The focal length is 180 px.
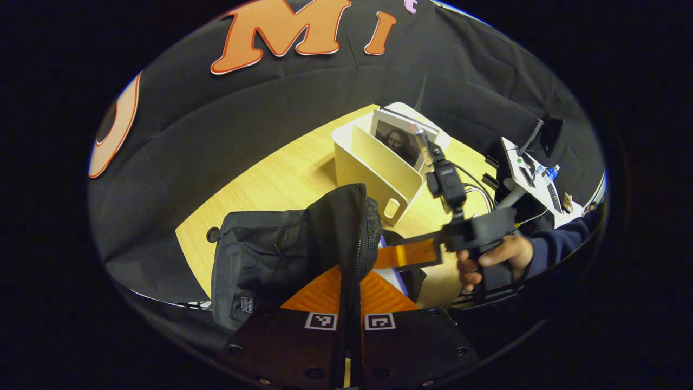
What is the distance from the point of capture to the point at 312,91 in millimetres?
484

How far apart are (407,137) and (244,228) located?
0.46 m

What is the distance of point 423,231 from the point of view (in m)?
0.46

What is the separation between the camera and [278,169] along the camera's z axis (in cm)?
56.3

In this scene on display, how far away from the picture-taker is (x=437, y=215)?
1.599 ft

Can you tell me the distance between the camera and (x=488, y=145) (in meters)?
0.78

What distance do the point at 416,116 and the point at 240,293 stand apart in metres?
0.73

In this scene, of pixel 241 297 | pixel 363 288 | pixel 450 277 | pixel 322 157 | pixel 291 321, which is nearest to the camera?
pixel 291 321

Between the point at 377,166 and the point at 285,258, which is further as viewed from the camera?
the point at 377,166

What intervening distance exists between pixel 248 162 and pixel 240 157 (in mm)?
52

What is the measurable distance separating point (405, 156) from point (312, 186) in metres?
0.29

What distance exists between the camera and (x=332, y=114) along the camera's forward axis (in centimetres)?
66.7

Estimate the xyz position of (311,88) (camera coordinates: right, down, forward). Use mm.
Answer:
(-116, -431, 465)

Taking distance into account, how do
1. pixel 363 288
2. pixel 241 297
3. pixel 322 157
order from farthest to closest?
pixel 322 157, pixel 241 297, pixel 363 288

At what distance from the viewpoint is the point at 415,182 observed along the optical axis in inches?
15.59

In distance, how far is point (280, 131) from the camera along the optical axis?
538 millimetres

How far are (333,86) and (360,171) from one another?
1.458 ft

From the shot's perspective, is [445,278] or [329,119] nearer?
[445,278]

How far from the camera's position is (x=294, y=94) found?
0.44 metres

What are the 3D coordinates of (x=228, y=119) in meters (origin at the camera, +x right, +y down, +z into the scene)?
(-0.315, -0.246, 0.338)

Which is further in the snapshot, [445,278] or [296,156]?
[296,156]

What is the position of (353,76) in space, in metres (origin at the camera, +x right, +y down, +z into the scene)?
(0.032, -0.528, 0.493)

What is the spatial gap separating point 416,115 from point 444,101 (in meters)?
0.48
